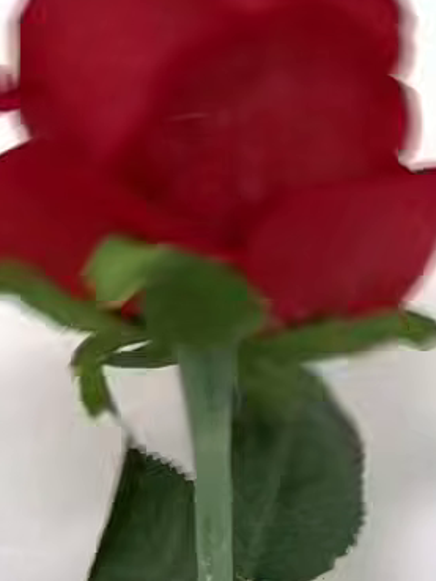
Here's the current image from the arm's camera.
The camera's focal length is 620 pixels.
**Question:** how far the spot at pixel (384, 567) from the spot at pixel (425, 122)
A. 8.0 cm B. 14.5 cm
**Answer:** B.

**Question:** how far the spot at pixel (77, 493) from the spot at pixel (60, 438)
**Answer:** 1.6 cm

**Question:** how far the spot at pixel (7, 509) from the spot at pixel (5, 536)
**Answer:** 0.7 cm

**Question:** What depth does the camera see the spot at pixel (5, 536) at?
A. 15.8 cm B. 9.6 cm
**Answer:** A.

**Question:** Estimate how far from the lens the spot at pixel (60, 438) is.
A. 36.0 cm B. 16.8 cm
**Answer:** B.

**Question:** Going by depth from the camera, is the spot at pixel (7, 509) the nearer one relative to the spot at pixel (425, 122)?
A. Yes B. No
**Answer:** A.

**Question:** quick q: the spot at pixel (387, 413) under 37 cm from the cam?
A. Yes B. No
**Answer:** A.

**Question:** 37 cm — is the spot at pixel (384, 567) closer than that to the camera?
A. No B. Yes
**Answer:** B.

